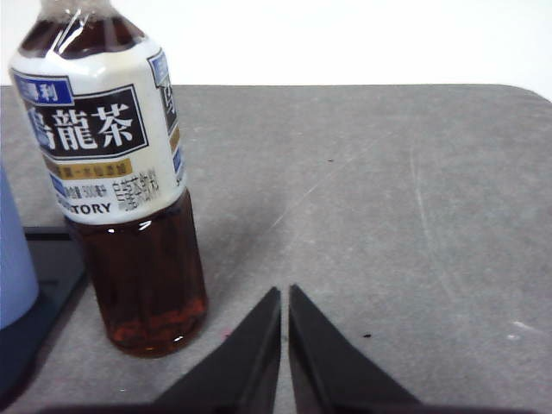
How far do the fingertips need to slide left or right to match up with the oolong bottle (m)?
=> Just about 0.073 m to the left.
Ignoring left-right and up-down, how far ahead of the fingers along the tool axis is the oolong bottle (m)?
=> 0.060 m in the pointing direction.
